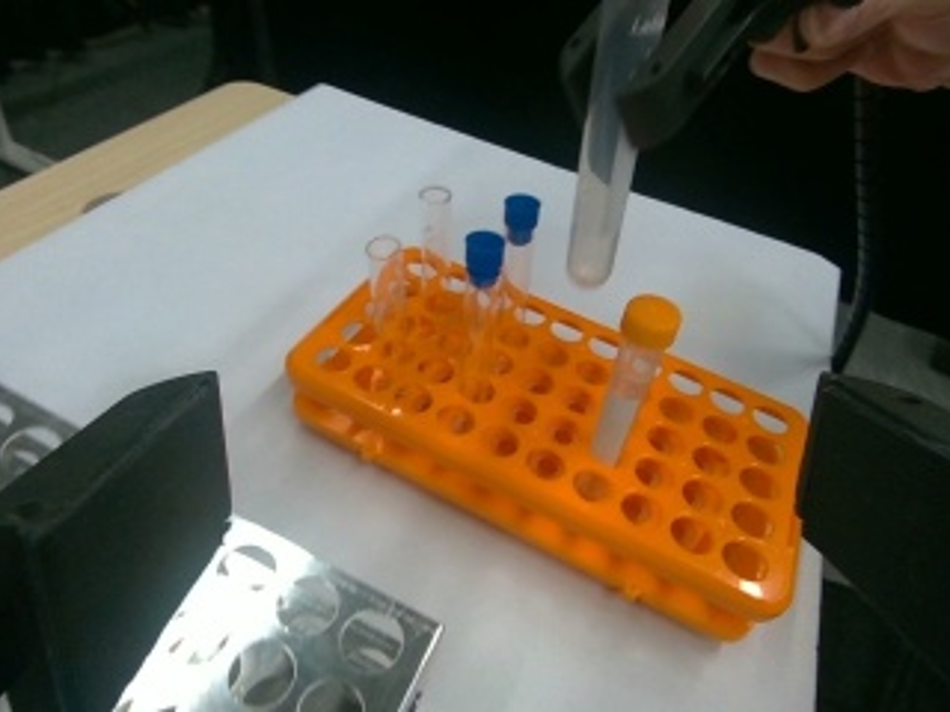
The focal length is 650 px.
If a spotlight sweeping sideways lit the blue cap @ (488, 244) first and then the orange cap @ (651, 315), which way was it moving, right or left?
right
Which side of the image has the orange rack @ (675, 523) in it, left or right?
right
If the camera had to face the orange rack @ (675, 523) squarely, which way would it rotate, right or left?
right
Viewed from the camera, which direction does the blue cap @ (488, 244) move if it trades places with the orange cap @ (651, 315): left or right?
right
